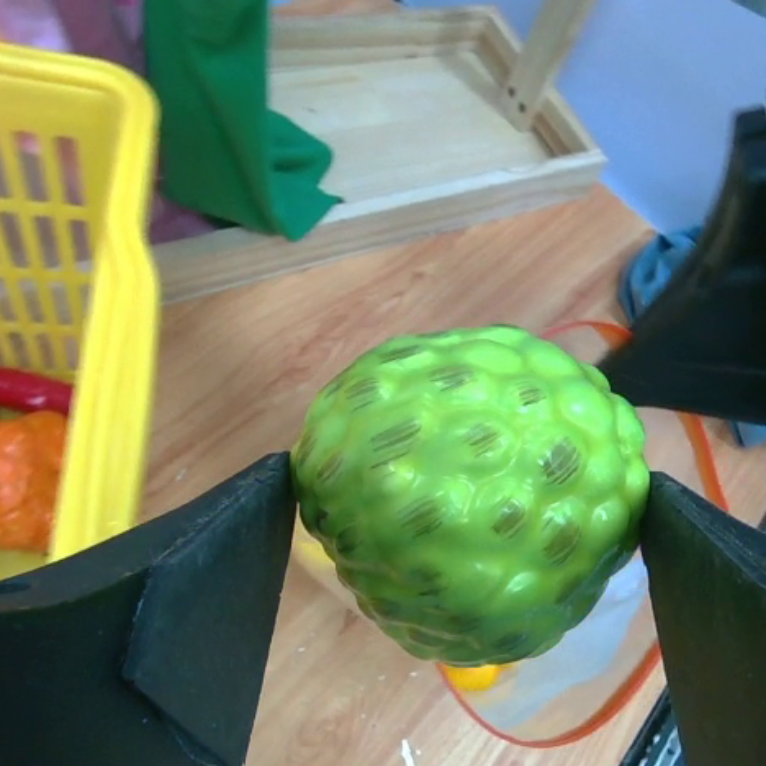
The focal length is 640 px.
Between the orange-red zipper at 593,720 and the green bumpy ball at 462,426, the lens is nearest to the green bumpy ball.
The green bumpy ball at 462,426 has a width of 7.1 centimeters.
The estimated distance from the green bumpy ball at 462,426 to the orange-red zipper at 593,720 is 39.9 centimeters.
